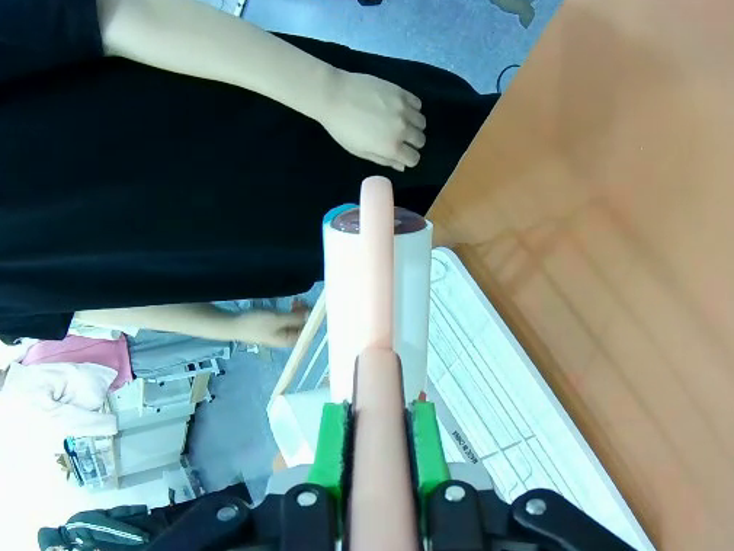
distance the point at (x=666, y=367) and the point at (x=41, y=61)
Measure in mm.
Approximately 649 mm.
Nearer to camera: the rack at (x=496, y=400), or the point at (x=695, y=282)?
The point at (x=695, y=282).
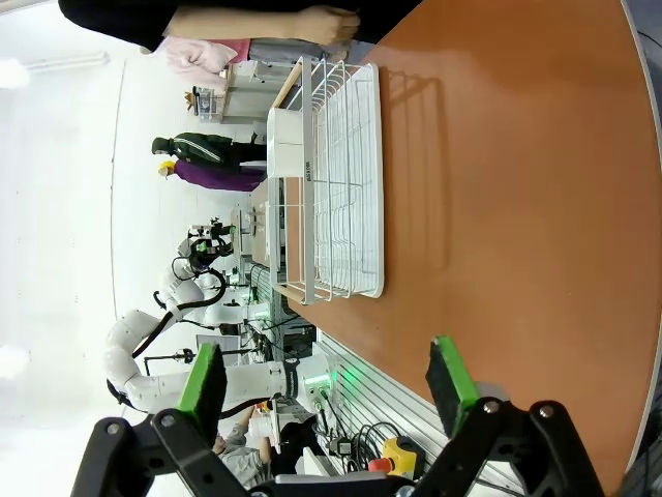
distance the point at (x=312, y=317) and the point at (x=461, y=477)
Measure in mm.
Approximately 952 mm.
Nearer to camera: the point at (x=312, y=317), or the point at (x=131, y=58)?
The point at (x=312, y=317).
